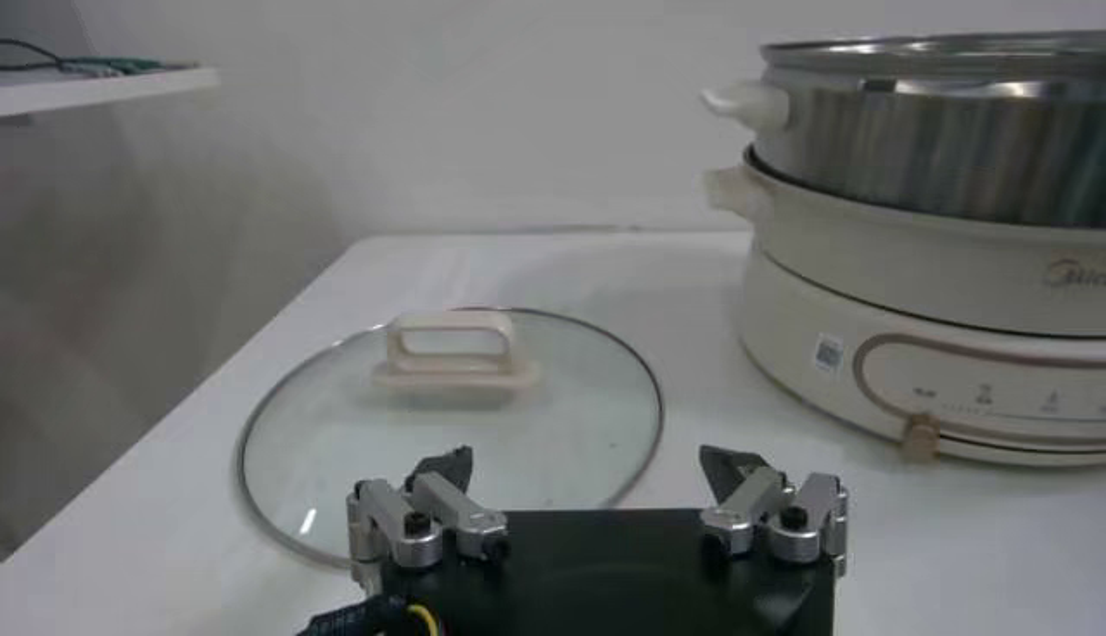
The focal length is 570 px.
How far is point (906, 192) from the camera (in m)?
0.282
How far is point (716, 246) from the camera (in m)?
0.666
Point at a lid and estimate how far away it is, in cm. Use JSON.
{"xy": [408, 394], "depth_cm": 41.2}
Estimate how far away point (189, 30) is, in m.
0.649
